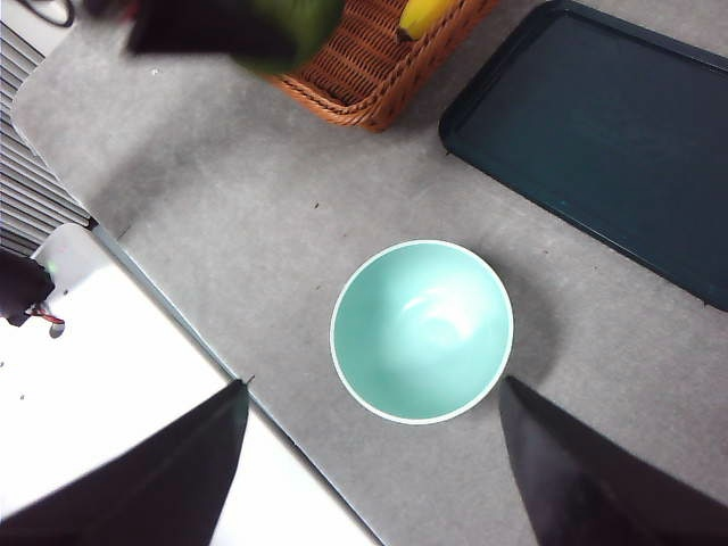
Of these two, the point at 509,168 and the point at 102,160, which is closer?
the point at 509,168

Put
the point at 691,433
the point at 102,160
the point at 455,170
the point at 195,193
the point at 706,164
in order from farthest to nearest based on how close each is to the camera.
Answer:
1. the point at 102,160
2. the point at 195,193
3. the point at 455,170
4. the point at 706,164
5. the point at 691,433

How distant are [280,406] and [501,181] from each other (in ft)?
0.81

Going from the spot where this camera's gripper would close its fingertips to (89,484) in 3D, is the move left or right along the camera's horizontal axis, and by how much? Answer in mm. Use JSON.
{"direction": "left", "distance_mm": 44}

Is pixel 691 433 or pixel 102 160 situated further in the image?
pixel 102 160

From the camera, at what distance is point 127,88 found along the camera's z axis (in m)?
0.59

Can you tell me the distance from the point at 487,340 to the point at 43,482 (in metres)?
0.40

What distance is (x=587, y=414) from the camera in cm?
32.9

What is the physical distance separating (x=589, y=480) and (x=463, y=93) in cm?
40.6

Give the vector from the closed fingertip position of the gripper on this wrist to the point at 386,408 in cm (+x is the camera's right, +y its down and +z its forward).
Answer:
(0.7, 5.6, 19.6)

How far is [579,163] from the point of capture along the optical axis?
1.264 feet

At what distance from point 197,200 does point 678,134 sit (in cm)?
41.2

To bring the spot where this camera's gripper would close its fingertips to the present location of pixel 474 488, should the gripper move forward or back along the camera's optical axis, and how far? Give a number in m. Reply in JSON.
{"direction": "forward", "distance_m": 0.213}

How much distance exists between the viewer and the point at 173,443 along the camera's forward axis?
0.09 m

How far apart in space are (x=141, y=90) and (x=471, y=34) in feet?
1.22

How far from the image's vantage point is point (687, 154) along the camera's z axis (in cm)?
36.1

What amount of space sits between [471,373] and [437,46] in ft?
0.86

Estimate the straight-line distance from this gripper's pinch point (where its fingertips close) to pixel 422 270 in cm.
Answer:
25.0

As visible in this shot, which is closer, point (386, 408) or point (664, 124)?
point (386, 408)

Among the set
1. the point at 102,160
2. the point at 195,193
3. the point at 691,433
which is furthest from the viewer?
the point at 102,160

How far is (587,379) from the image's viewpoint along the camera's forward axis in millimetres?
336

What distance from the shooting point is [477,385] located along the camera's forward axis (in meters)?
0.32

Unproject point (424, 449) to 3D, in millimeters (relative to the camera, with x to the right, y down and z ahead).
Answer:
(36, 124, 355)

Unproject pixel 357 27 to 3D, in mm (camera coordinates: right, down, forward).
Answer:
(-15, -236, 498)

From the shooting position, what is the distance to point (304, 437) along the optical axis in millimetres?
385

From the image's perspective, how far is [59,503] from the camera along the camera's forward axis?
73 mm

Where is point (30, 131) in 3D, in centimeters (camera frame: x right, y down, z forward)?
(-41.9, -17.2, 62.9)
